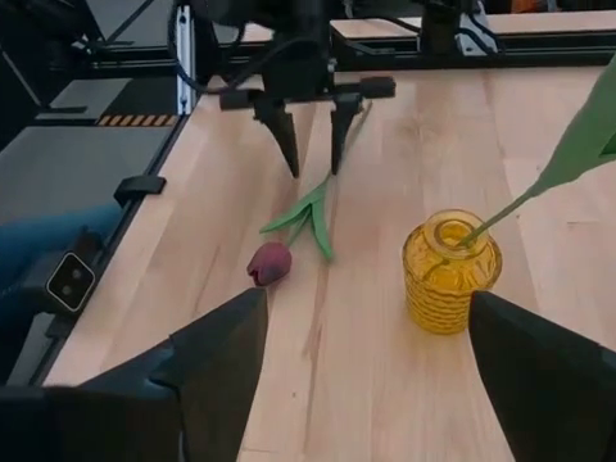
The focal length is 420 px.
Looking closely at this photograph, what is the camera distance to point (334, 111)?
1.386 ft

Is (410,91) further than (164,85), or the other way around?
(164,85)

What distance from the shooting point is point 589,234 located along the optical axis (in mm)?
389

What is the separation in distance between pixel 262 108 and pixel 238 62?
0.941 feet

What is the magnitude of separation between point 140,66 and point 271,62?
16.28 inches

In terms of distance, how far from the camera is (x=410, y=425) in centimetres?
30.2

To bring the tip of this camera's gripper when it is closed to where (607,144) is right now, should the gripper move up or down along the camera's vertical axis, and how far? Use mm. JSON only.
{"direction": "up", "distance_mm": 57}

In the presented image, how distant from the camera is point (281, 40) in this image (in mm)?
392

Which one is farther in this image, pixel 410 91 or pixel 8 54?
pixel 8 54

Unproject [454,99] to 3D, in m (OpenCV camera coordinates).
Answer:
(0.203, -0.182, 0.561)

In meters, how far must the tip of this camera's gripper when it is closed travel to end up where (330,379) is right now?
0.25

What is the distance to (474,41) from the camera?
605 millimetres

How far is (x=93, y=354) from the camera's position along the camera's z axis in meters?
0.38

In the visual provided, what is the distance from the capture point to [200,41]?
638mm

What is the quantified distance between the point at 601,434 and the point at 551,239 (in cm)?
38.5

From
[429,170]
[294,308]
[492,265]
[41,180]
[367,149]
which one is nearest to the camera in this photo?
[492,265]

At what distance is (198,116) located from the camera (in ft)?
2.00

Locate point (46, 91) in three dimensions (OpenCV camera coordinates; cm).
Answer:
(-149.4, -79.9, 246.3)

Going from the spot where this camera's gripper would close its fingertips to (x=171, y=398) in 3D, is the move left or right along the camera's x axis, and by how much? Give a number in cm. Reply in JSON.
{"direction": "left", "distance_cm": 3.6}

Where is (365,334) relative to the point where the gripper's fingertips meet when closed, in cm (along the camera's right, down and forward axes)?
(3.2, 7.0, 24.6)

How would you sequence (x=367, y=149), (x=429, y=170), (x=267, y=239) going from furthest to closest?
1. (x=367, y=149)
2. (x=429, y=170)
3. (x=267, y=239)

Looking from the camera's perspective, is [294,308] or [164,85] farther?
[164,85]

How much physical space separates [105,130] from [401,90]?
78.98 inches

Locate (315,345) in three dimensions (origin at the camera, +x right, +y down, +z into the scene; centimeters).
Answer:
(0.6, 9.8, 35.3)

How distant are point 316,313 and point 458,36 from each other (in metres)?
0.49

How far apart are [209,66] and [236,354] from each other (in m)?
0.67

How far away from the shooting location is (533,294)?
35.6cm
